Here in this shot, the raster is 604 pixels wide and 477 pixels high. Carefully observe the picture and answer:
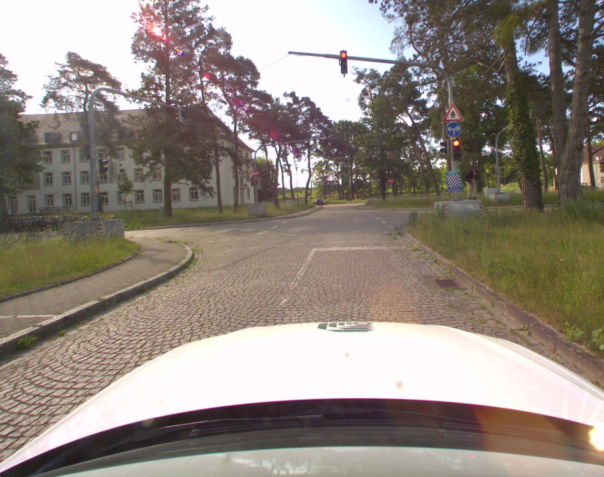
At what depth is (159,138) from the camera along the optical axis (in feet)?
88.3

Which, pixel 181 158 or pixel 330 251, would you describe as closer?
pixel 330 251

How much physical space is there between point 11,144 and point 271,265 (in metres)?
30.9

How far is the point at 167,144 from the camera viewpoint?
1040 inches

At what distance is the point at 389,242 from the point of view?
10.9 metres

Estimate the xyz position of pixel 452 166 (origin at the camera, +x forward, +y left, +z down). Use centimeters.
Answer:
(3442, -1647, -766)

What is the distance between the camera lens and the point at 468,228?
8.71 metres

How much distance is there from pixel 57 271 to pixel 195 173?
728 inches

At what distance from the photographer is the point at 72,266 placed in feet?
27.9

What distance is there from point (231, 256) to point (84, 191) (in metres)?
58.5

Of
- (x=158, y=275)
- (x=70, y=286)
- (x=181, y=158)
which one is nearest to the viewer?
(x=70, y=286)

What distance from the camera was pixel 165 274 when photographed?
8.04m

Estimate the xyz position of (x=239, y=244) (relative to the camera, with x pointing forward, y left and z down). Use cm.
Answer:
(1307, 226, 18)

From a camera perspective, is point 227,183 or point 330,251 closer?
point 330,251

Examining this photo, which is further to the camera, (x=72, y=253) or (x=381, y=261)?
(x=72, y=253)

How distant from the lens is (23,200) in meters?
59.5

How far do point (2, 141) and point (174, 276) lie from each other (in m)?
28.6

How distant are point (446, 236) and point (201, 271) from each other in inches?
245

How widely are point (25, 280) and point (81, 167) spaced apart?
59.9m

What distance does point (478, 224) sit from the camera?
28.4 feet

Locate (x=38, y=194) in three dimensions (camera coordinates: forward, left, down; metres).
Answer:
(59.05, 41.95, -7.27)

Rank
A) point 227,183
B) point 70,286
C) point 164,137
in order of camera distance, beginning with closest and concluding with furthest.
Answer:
point 70,286 → point 164,137 → point 227,183

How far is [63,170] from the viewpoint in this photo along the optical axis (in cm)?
5808
